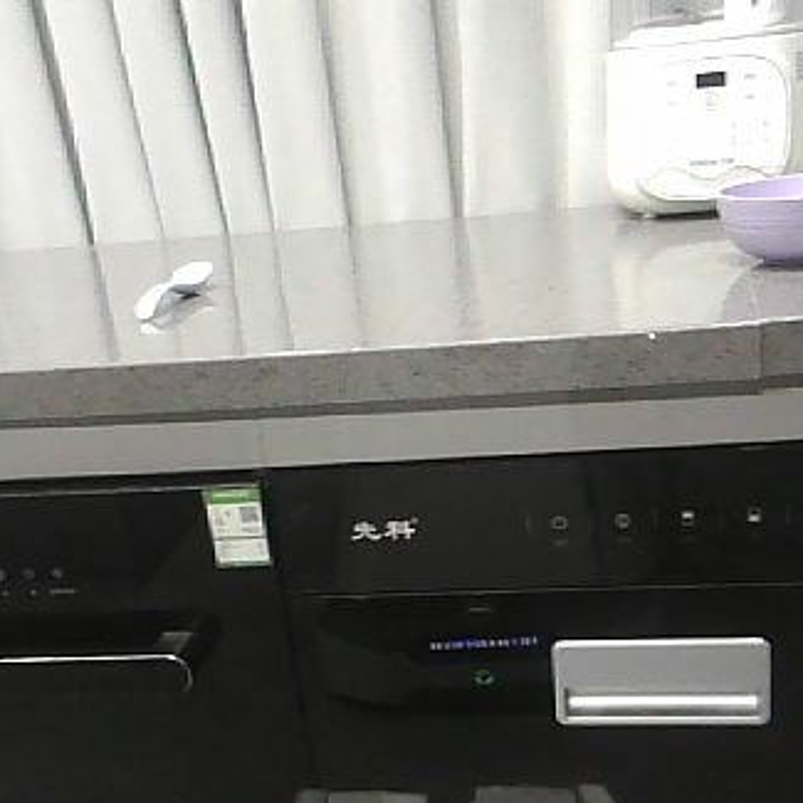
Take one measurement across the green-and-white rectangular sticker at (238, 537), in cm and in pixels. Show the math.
True size ≈ 6.4 cm
Edges: (231, 487), (242, 565)
Size in pixels = √((242 - 231)² + (565 - 487)²) = 79 px
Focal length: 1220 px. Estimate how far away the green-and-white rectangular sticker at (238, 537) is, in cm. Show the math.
Distance = focal length × true size / size in pixels = 1220 × 6.4 / 79 = 98.8 cm
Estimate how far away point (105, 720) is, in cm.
104.1
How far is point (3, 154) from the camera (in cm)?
152.1
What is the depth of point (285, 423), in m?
0.912
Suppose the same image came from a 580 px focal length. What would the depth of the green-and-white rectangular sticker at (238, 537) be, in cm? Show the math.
Distance = focal length × true size / size in pixels = 580 × 6.4 / 79 = 47.0 cm
